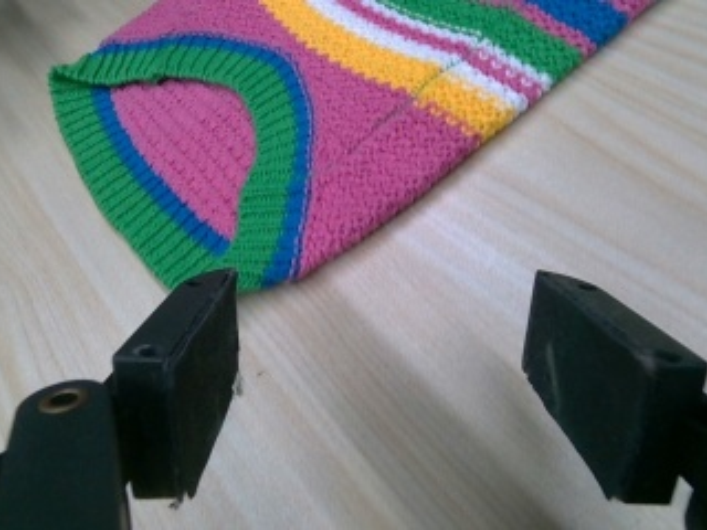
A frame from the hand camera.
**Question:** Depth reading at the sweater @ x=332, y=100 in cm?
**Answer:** 16.7

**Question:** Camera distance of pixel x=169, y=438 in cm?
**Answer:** 6.6

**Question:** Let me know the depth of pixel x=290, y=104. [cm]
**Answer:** 17.1

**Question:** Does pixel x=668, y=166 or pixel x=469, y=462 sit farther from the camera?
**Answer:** pixel x=668, y=166

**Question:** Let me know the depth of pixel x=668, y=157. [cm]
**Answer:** 13.9

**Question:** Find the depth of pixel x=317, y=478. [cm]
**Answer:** 12.1

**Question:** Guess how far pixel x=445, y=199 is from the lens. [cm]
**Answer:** 14.8

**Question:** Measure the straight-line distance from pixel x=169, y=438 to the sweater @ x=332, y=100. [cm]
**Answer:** 13.1

